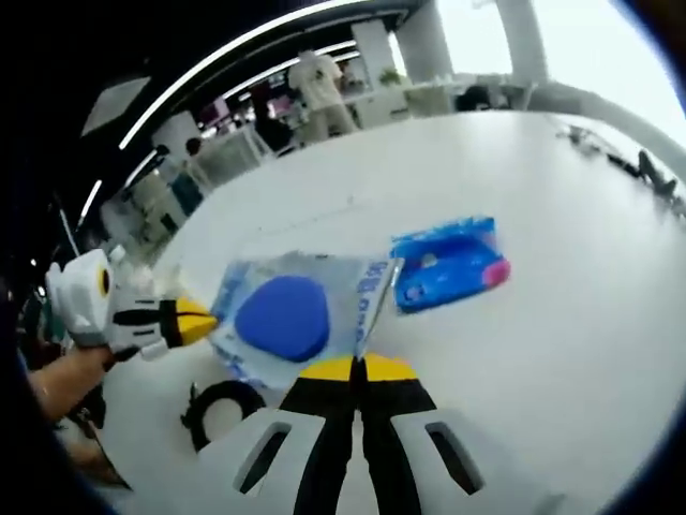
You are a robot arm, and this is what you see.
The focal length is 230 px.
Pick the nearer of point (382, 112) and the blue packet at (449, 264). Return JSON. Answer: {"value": "blue packet at (449, 264)"}
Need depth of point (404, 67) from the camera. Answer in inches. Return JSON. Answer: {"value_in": 153.6}
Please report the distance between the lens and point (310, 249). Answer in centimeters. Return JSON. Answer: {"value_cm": 34.1}
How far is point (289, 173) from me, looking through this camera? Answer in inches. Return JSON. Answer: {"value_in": 26.1}
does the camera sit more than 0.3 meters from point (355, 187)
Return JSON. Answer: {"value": true}
